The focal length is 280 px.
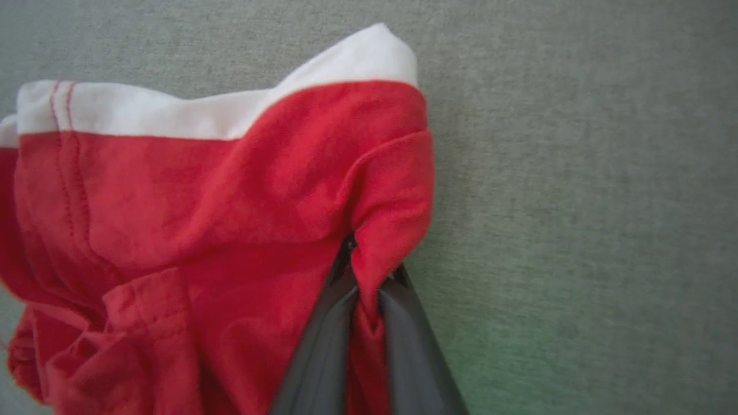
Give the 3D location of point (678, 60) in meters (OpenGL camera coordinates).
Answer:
(0.129, 0.059, -0.108)

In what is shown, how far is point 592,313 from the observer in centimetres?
9.4

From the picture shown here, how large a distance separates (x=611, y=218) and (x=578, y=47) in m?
0.07

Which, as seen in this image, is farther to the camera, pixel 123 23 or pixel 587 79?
pixel 123 23

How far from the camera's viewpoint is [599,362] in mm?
91

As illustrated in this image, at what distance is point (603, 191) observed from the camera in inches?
3.97

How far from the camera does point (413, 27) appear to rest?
5.10 inches

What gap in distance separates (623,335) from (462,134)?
0.09m

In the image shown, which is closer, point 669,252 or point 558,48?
point 669,252

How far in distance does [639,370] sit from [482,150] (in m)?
0.09

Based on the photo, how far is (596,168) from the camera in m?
0.10

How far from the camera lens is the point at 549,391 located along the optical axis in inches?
3.62

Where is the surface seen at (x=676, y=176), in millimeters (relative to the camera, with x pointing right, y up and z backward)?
(113, 10, -98)

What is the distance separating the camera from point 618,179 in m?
0.10

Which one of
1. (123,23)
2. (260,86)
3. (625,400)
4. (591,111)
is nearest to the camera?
(625,400)

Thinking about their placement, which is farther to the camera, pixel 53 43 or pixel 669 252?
pixel 53 43

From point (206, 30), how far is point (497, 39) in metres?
0.15

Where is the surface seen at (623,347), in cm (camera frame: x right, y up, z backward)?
(8.6, -4.8, -9.0)

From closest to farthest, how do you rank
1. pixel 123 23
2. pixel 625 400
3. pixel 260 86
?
pixel 625 400
pixel 260 86
pixel 123 23

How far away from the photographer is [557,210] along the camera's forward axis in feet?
0.33

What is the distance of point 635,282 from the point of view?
93 millimetres

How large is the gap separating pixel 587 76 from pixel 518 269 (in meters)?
0.08
